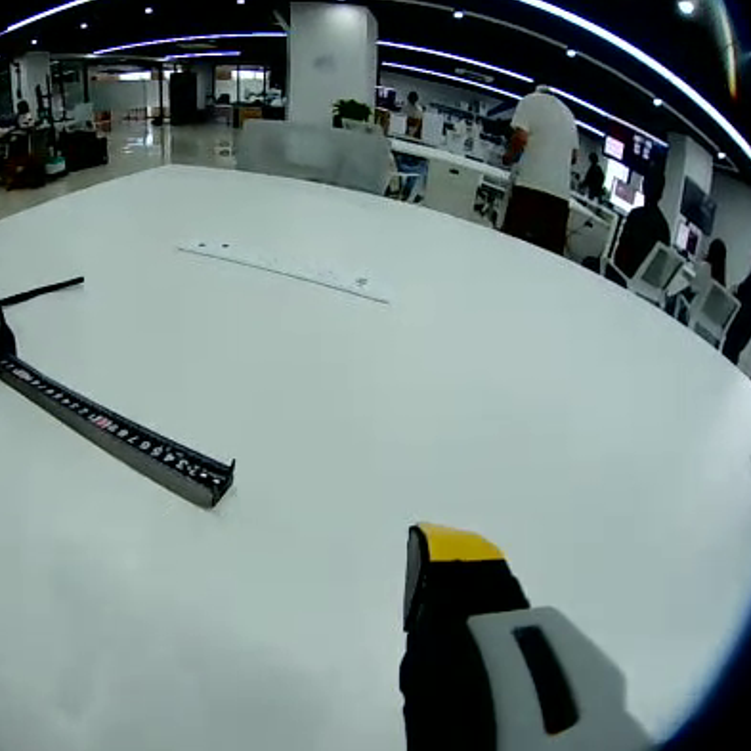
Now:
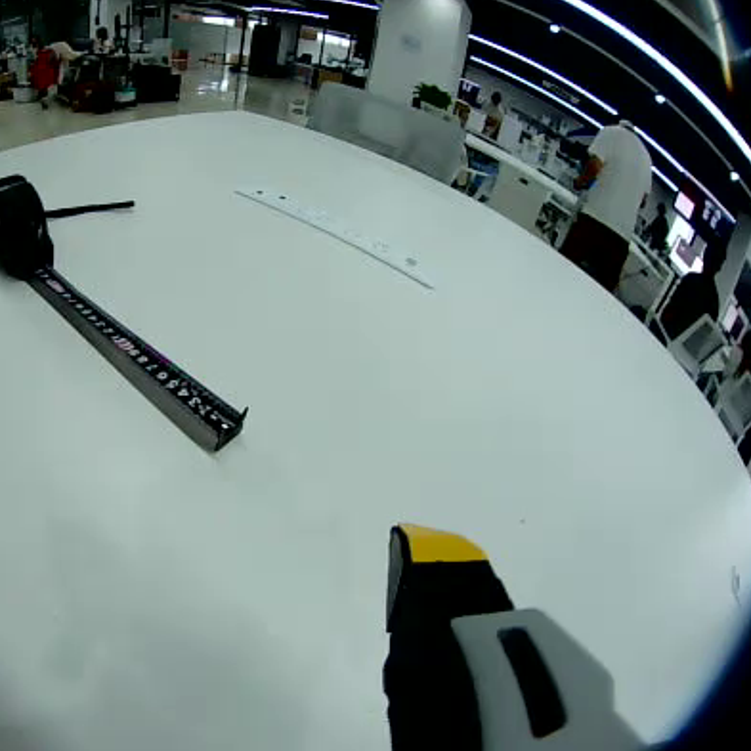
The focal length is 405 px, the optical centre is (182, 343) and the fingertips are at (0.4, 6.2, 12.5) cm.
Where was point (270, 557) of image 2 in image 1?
[283, 593]
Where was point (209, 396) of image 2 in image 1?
[195, 456]
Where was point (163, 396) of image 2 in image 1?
[150, 464]
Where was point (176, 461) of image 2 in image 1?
[172, 521]
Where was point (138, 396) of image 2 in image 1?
[125, 468]
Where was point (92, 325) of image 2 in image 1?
[66, 408]
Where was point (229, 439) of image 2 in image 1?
[223, 492]
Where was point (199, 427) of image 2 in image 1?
[192, 487]
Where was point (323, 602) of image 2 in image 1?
[341, 622]
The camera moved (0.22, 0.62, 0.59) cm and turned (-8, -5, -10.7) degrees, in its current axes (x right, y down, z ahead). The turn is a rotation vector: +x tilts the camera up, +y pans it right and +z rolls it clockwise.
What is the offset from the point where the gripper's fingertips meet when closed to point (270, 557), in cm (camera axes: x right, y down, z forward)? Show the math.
Same point in image 1: (283, 593)
Lens distortion: too large to triangulate
Depth by eye: about 19.3 cm
Right of the camera: about 4.8 cm
Down from the camera: about 11.6 cm
From the fingertips = (right, down, depth) - fingertips = (4.8, 11.6, 19.3) - (0.4, 6.2, 12.5) = (4.4, 5.4, 6.8) cm
Between the fingers? no
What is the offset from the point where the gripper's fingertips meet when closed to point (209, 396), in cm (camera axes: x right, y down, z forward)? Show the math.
Same point in image 1: (195, 456)
Lens distortion: small
Without the rotation = (195, 456) rotated by (8, 5, 10.7) degrees = (214, 401)
Disparity in x = 214 - 209 = 5 px, too small to triangulate
Depth by eye: about 25.5 cm
Right of the camera = (x - centre x) * depth / focal length = (209 - 182) * 25.5 / 405 = 1.7 cm
Down from the camera = (y - centre y) * depth / focal length = (396 - 343) * 25.5 / 405 = 3.3 cm
From the fingertips = (right, down, depth) - fingertips = (1.7, 3.3, 25.5) - (0.4, 6.2, 12.5) = (1.3, -2.9, 13.0) cm
Between the fingers? no
